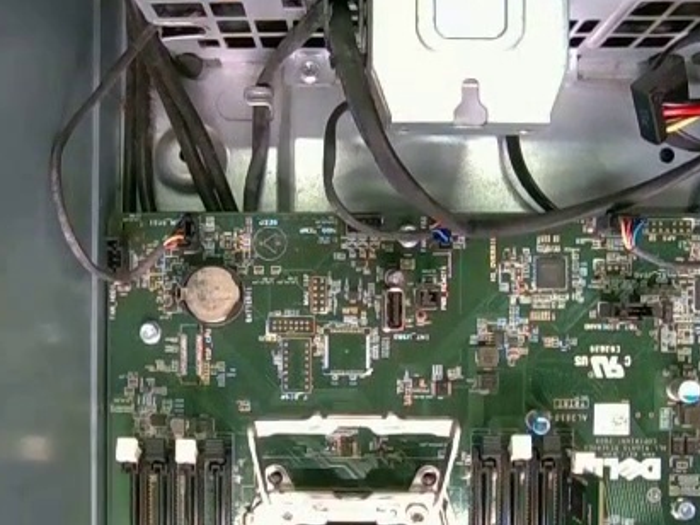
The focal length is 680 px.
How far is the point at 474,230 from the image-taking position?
234 mm

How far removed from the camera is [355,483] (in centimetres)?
24.1

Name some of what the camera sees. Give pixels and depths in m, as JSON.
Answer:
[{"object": "grey metal drive cage", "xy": [472, 4], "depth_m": 0.171}, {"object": "round coin battery", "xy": [213, 294], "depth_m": 0.240}]

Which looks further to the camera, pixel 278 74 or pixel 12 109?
pixel 278 74

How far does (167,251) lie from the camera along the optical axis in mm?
248

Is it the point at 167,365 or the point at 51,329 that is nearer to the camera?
the point at 51,329

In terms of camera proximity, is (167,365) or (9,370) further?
(167,365)

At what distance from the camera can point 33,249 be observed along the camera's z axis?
0.195m

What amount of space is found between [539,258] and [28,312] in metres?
0.172

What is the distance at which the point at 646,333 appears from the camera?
24.6 centimetres

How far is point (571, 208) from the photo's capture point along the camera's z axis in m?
0.242

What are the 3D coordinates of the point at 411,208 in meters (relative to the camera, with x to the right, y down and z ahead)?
(0.023, -0.020, 0.256)

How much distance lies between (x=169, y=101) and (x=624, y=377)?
198 millimetres

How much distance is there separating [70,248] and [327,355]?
0.096 metres

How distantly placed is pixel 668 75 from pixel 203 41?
0.518 feet

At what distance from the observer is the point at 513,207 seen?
26.3 centimetres

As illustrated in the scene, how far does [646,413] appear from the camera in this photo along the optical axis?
0.243 metres

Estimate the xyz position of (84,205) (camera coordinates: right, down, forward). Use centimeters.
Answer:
(-9.2, -2.0, 23.3)
